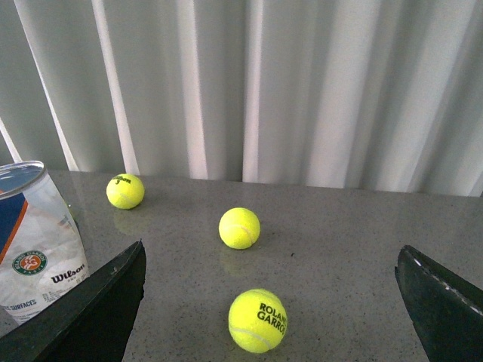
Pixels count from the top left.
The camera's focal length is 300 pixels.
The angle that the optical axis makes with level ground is 29°.
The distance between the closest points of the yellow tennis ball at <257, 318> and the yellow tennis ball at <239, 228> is 12.9 cm.
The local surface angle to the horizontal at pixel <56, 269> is 85°.
